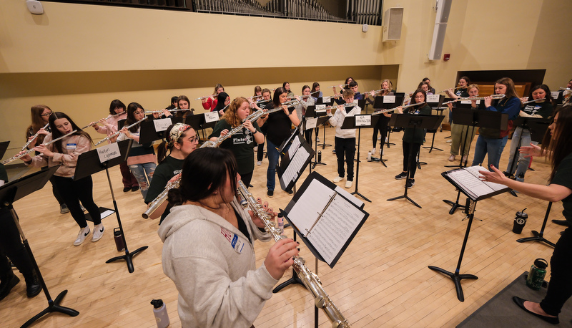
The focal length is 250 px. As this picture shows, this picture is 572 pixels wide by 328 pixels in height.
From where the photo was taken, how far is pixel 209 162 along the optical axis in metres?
1.07

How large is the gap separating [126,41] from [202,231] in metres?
6.61

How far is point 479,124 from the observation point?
3613mm

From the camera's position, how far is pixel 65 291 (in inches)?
95.9

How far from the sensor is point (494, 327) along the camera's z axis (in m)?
1.87

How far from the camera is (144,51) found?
19.5 feet

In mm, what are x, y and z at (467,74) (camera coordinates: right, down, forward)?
(5987, -2952, 8281)

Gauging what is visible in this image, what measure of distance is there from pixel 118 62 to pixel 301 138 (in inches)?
228

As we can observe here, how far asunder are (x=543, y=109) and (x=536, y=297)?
370 cm

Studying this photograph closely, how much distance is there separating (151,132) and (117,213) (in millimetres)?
1332

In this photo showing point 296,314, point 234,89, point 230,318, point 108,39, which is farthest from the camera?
point 234,89

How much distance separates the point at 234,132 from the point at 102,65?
16.2 feet

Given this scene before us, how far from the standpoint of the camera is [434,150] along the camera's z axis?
630 centimetres

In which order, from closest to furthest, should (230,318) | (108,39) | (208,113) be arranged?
1. (230,318)
2. (208,113)
3. (108,39)

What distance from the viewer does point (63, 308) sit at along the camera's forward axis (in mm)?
2221

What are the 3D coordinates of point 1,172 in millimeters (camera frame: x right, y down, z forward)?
(-2764, 80, 2441)

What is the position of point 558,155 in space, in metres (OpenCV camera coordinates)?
(1.88, -0.06, 1.74)

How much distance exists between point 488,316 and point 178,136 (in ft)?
9.45

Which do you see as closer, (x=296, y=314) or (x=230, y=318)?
(x=230, y=318)

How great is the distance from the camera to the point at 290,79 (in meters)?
8.55

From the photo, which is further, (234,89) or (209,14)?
(234,89)

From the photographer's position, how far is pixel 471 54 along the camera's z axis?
7.68m
